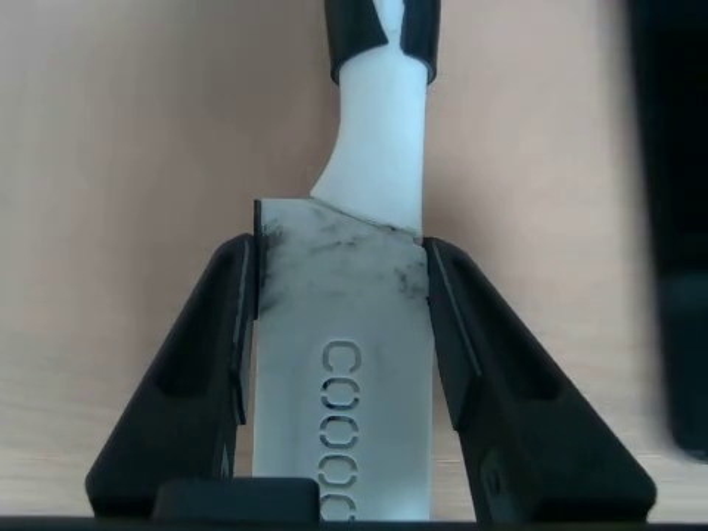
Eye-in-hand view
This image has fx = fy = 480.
### Between pixel (68, 121) and pixel (165, 117), how far is it, in cm? Leave out the unit.
3.6

### I want to know how far pixel (500, 24) is from the camera. (in cm) Leave out the unit.
18.4

### Pixel (313, 134) — depth, in cm? Leave out the unit.
17.0

### So how far away from us is pixel (673, 491) in this picture, in cm? Leave out the unit.
15.8

### Checking: how far is pixel (68, 121) from my camera right now, in cm? Leave out the unit.
16.5

